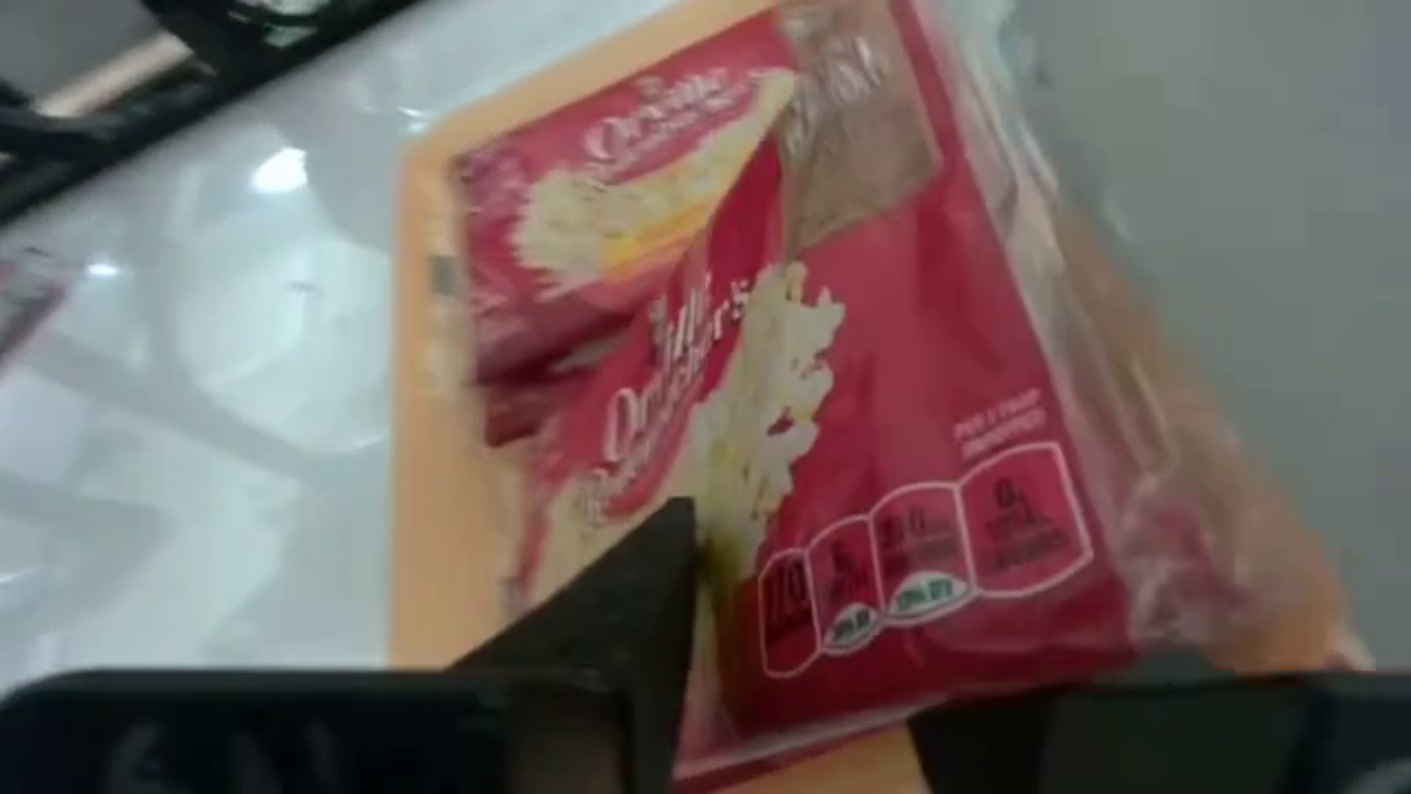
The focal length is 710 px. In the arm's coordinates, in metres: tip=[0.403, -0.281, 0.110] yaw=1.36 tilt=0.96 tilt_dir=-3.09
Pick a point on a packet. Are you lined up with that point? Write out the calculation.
Packet: pixel (589, 190)
Going straight down, the gripper lands at: (882, 661)
Offset right in the picture: about -0.064 m
Offset up in the picture: about 0.131 m
Picture right, in the arm's axes = (cos(yaw), sin(yaw)) = (cos(1.36), sin(1.36)) = (0.209, 0.978)
Picture up, in the arm's axes = (-sin(yaw), cos(yaw)) = (-0.978, 0.209)
Move = offset right * picture right + offset up * picture up = -0.064 * (0.209, 0.978) + 0.131 * (-0.978, 0.209) = (-0.141, -0.035) m
New position = tip + move = (0.403, -0.281) + (-0.141, -0.035) = (0.262, -0.316) m
Length of the move = sqrt((-0.141)^2 + (-0.035)^2) = 0.145 m
Lined up (within 0.02 m)? 0.145 >= 0.02, so no
